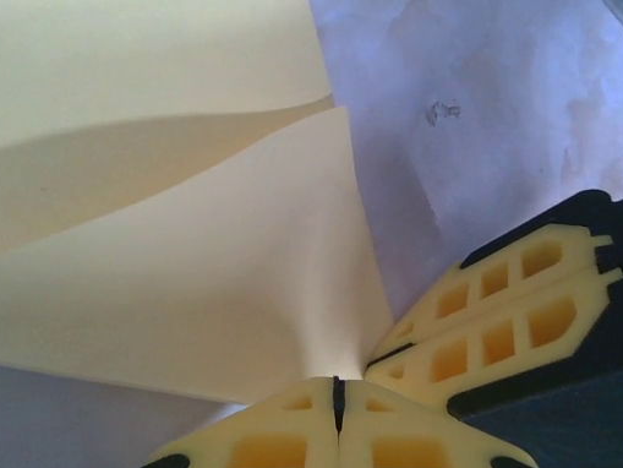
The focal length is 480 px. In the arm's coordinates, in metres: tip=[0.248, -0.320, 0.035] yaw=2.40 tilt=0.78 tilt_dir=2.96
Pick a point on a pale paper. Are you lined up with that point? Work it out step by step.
Pale paper: at (230, 287)
Where the gripper would land if it went straight down: (283, 375)
Gap right in the image ≈ -0.012 m
Gap up in the image ≈ 0.022 m
Image right, in the arm's axes = (cos(yaw), sin(yaw)) = (cos(2.40), sin(2.40)) = (-0.737, 0.675)
Image up, in the arm's axes = (-sin(yaw), cos(yaw)) = (-0.675, -0.737)
Move = gap right × image right + gap up × image up = -0.012 × (-0.737, 0.675) + 0.022 × (-0.675, -0.737) = (-0.006, -0.024) m
Goal = tip + move = (0.248, -0.320) + (-0.006, -0.024) = (0.242, -0.344) m
Distance to move = √((-0.006)² + (-0.024)²) = 0.025 m
Lined up (within 0.02 m)? 0.025 ≥ 0.02, so no
